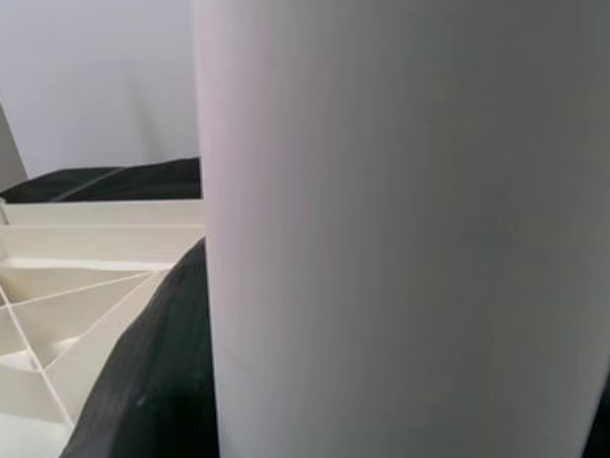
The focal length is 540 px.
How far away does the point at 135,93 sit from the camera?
2.486 feet

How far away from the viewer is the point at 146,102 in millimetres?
759

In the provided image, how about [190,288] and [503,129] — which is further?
[190,288]

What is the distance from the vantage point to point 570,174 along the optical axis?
4.8 centimetres

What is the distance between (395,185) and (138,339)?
0.036 metres

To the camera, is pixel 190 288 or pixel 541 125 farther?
pixel 190 288

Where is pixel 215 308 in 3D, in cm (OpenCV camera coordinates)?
(-1.0, 0.9, 6.1)

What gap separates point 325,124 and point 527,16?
0.061ft

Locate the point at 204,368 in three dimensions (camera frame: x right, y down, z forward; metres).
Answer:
(-0.011, 0.016, 0.061)

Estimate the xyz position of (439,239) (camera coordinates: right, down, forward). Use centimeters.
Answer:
(1.2, 0.1, 5.0)

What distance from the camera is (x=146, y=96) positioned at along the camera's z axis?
755 millimetres

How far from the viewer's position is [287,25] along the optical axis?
4.6 centimetres

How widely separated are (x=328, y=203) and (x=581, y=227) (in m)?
0.024

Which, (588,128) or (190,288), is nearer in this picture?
(588,128)

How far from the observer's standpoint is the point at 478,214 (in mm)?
49

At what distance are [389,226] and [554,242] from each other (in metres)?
0.016

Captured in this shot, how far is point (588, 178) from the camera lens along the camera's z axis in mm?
48

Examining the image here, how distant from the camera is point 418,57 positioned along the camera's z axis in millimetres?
44

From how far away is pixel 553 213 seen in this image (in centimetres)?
4.9
